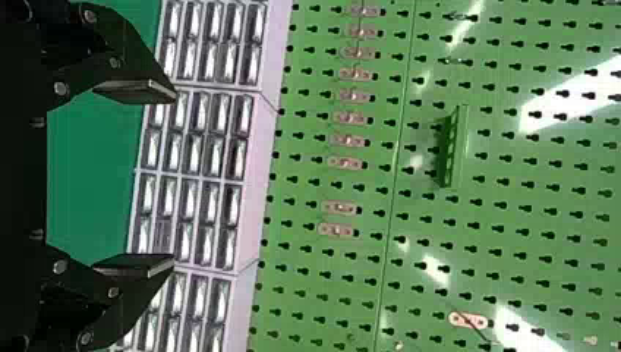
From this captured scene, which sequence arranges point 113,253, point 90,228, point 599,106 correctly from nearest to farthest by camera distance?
point 90,228, point 113,253, point 599,106

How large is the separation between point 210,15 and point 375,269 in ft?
1.989

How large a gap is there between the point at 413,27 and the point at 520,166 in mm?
378

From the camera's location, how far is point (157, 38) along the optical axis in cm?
60.0

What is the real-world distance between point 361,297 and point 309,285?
11.4 centimetres

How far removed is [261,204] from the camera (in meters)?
0.682

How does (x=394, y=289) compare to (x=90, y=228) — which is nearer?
(x=90, y=228)

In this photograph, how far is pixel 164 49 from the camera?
0.595 metres

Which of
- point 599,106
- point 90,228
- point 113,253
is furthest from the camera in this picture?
point 599,106

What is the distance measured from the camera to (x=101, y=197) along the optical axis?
520 mm

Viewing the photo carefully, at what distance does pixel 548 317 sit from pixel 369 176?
0.462m

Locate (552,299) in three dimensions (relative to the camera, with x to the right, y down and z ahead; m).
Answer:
(0.493, 0.247, 0.640)

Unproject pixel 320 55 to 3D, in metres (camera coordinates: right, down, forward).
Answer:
(0.018, -0.282, 0.717)

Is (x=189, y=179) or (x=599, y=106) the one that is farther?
(x=599, y=106)

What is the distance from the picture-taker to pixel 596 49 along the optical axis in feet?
2.164

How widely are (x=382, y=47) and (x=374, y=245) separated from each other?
43.7 cm

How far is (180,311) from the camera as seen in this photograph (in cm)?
56.3

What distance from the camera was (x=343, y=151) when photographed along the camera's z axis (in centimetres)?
70.0

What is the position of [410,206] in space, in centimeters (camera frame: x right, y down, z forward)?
(21.2, 5.8, 68.0)

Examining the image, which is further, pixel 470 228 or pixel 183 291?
pixel 470 228

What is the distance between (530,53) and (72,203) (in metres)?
0.897

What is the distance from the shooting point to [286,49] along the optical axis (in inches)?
28.84

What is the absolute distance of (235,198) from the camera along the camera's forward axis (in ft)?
1.855
